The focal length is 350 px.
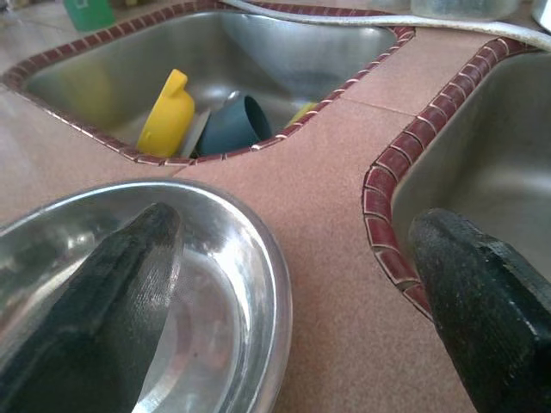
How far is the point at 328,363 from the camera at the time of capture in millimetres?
121

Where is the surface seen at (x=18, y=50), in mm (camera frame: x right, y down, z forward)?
(-366, -215, 495)

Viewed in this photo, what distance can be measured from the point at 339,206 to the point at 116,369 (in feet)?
0.439

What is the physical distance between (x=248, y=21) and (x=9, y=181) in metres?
0.398

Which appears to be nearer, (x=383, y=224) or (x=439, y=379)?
(x=439, y=379)

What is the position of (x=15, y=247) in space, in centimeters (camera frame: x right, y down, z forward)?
(-11.7, 2.1, 15.5)

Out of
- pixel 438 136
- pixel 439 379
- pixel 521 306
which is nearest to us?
pixel 521 306

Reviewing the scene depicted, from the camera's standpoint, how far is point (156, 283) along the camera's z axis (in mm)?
77

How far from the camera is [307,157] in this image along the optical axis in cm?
21.3

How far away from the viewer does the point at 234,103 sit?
45.6cm

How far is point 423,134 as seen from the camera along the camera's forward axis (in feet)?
0.720

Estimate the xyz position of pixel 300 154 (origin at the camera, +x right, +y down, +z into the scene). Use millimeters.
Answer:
(15, -29, 217)

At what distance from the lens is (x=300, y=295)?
0.143m

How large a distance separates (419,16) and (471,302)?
0.355m

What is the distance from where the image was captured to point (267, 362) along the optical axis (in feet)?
0.344

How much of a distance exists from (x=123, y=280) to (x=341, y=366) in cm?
8.6

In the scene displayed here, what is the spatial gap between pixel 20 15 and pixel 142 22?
0.333 metres

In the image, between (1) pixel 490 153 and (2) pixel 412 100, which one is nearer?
(2) pixel 412 100

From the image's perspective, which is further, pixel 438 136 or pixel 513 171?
pixel 513 171

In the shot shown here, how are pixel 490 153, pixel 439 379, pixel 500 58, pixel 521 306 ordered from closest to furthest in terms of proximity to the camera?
pixel 521 306 → pixel 439 379 → pixel 500 58 → pixel 490 153

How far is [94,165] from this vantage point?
242 mm

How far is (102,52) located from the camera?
0.496 metres
